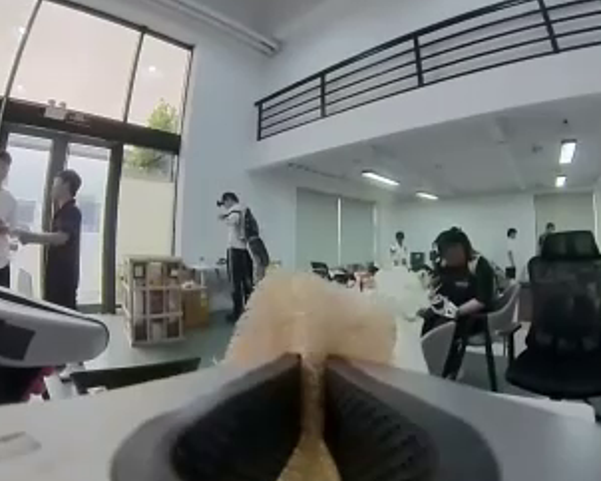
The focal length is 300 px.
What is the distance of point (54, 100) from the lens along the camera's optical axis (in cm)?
327.8

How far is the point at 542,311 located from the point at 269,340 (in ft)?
6.924

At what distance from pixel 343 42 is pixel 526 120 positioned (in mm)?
2823

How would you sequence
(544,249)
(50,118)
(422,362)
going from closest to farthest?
1. (422,362)
2. (544,249)
3. (50,118)

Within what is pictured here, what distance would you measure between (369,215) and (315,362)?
701.4 centimetres

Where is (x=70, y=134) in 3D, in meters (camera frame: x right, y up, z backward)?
(-3.261, 1.419, -3.508)

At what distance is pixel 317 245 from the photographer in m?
6.174

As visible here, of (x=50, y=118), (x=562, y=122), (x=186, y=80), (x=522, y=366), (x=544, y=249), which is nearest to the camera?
(x=522, y=366)

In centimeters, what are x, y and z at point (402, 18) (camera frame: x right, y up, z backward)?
(135.6, 293.4, -323.7)

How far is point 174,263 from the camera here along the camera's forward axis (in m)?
3.280

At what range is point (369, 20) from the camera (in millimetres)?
3597

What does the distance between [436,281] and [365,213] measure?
15.974 feet

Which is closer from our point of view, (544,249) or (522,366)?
(522,366)

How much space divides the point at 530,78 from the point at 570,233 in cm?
183.6

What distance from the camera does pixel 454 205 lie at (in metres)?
5.918

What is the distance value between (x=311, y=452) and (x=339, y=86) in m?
4.577

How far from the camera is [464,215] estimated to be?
577.2cm

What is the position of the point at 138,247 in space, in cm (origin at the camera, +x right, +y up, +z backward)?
(-245.4, -13.9, -428.9)

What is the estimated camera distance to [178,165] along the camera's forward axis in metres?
4.598

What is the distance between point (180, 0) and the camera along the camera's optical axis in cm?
369.6

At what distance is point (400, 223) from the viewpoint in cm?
667.3

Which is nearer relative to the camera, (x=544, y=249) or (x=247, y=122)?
(x=544, y=249)

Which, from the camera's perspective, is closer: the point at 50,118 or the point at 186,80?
the point at 50,118
